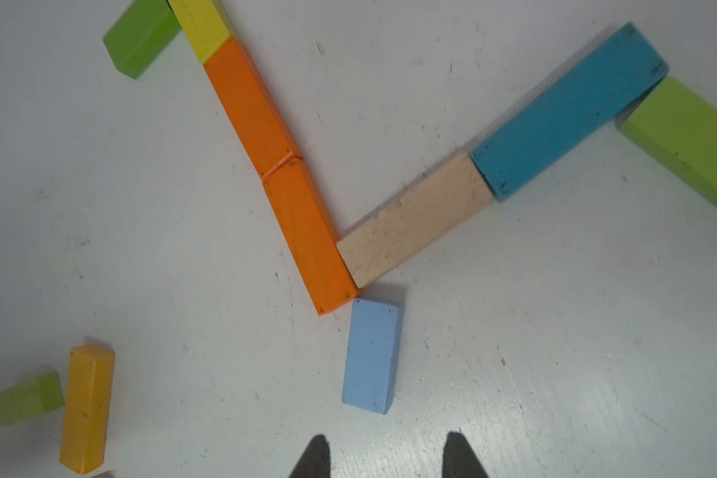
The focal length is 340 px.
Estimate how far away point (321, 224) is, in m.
0.20
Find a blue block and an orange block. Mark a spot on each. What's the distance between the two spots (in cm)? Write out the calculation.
Blue block: at (624, 67), depth ≈ 15.5 cm
Orange block: at (299, 207), depth ≈ 20.4 cm
Difference across the image ≈ 16.6 cm
Depth difference = 20.4 - 15.5 = 4.9 cm
Distance = sqrt(difference across the image^2 + depth difference^2) = sqrt(16.6^2 + 4.9^2) = 17.3 cm
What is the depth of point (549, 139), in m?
0.16
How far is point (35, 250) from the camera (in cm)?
29.1
